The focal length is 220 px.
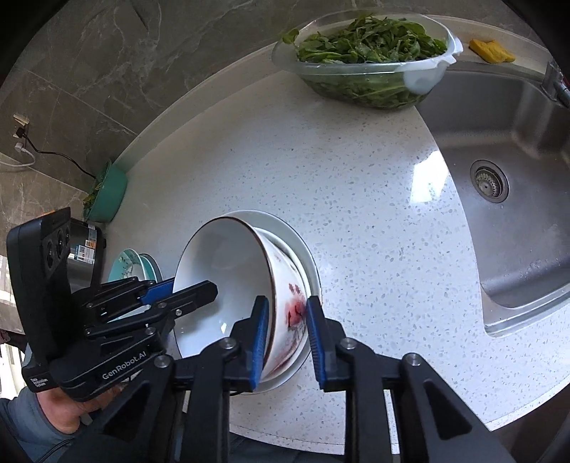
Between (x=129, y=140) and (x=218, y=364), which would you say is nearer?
(x=218, y=364)

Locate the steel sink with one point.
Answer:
(505,177)

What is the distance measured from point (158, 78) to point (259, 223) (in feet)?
1.35

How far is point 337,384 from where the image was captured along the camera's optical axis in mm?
64

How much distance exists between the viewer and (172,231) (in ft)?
0.98

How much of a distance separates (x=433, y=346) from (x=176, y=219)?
1.154ft

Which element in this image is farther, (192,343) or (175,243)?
(175,243)

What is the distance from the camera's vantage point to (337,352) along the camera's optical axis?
75 millimetres

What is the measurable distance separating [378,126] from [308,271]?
171 mm

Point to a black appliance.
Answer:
(82, 249)

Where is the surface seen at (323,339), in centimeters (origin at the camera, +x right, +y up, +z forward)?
(1.6, -3.8, 8.3)

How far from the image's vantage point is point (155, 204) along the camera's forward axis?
1.155 ft

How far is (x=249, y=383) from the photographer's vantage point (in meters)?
0.06

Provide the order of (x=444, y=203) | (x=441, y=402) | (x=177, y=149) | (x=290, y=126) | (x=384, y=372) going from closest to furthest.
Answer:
(x=441, y=402)
(x=384, y=372)
(x=444, y=203)
(x=290, y=126)
(x=177, y=149)

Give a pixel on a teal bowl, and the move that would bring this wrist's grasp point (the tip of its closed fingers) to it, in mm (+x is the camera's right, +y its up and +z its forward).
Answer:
[106,196], offset (-479, 170, 302)

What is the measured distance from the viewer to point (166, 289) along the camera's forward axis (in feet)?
0.58

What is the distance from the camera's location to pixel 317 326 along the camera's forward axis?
0.09 meters

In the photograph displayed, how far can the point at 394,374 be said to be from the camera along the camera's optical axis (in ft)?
0.21

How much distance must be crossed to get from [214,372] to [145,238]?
14.34 inches

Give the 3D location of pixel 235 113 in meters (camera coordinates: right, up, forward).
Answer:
(-0.084, 0.226, 0.317)
